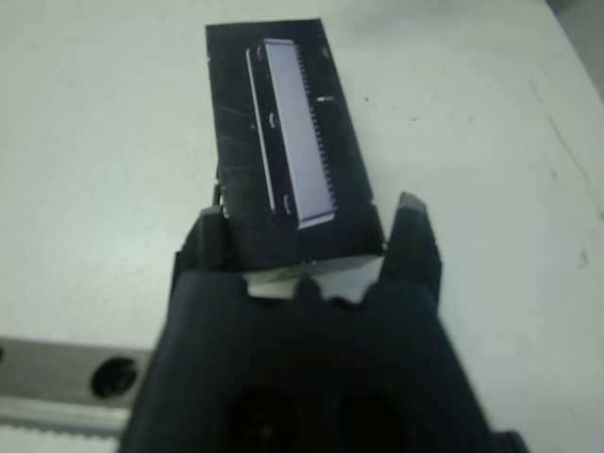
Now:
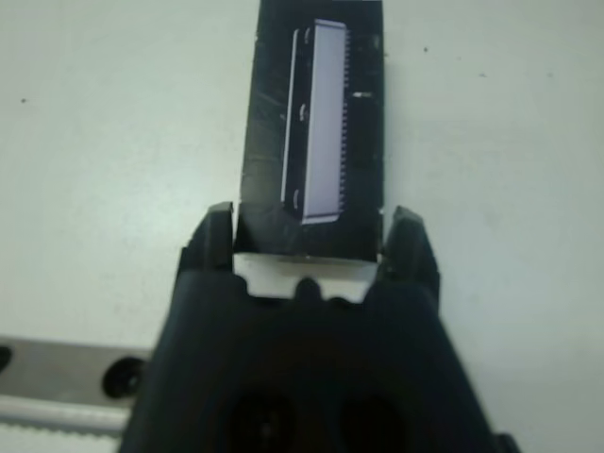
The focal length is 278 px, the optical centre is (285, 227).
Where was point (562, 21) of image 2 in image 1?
[481, 69]
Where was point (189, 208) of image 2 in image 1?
[152, 222]
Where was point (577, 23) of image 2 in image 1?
[494, 70]
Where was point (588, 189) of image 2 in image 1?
[508, 204]
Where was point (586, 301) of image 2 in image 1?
[516, 300]
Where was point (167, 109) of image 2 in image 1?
[135, 131]
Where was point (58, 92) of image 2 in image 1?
[26, 113]
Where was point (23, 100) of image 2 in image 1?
out of view
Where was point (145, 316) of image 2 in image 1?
[100, 330]
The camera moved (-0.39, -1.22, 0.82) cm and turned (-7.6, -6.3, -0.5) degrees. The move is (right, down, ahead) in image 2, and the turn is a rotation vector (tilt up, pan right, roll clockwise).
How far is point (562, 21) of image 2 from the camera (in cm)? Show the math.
Same point in image 1: (481, 69)
Lens distortion: too large to triangulate
Depth ≈ 14.5 cm
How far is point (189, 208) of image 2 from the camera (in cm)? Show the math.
Same point in image 1: (152, 222)
Lens distortion: small
With the camera's turn undone = (152, 222) rotated by (7.6, 6.3, 0.5) degrees = (187, 185)
Disparity in y = 185 − 208 = -23 px
Pixels from centre = 185 − 227 = -42 px
Depth = (focal length × move down − pixels from centre × move ahead) ÷ disparity = (278 × (-1.22) − (-42) × 0.82) ÷ (-23) = (-339.16 − (-34.44)) ÷ (-23) = -304.72 ÷ (-23) = 13.2 cm
